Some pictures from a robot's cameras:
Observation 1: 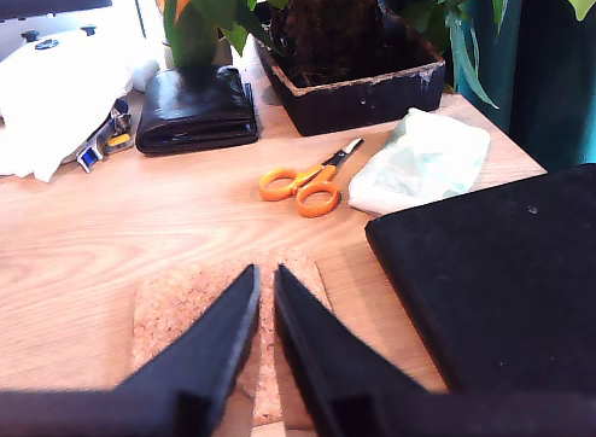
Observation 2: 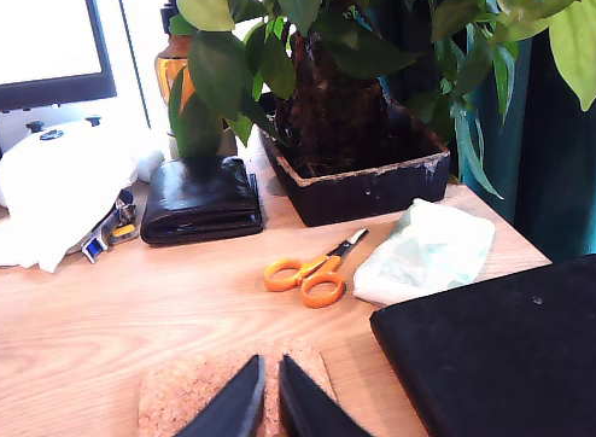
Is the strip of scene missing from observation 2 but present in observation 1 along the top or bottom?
bottom
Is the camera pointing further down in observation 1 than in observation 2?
yes
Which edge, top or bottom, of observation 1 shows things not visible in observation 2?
bottom
